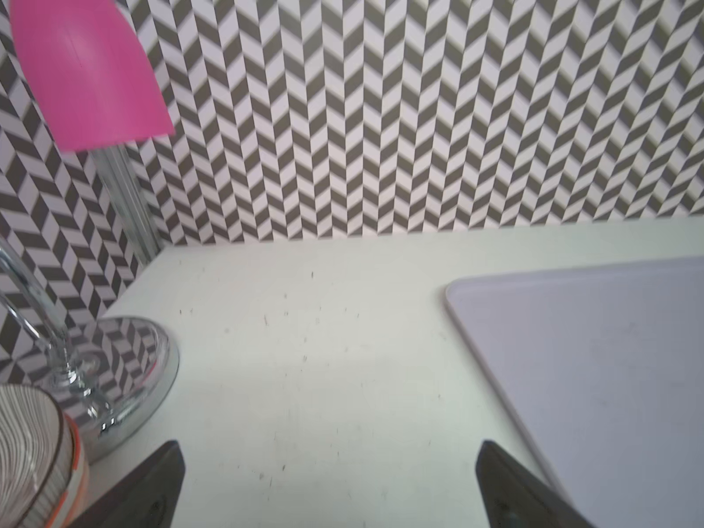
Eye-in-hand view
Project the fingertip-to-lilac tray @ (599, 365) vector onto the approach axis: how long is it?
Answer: Close to 126 mm.
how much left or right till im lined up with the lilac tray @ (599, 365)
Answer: Maybe 239 mm right.
